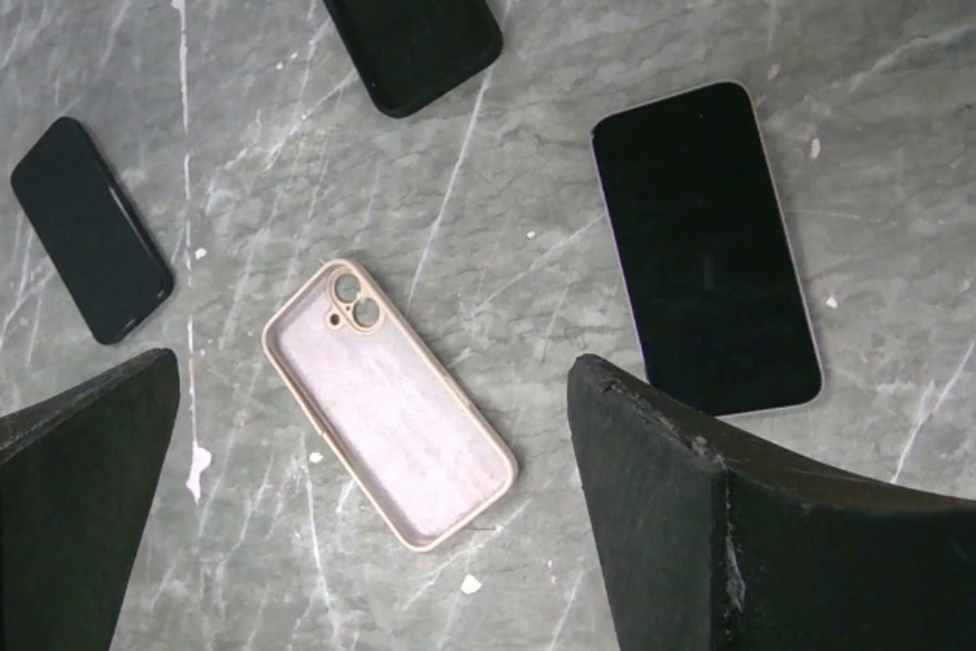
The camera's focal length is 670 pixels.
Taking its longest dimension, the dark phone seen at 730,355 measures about 14 centimeters.
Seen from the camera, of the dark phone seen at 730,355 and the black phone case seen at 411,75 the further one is the black phone case.
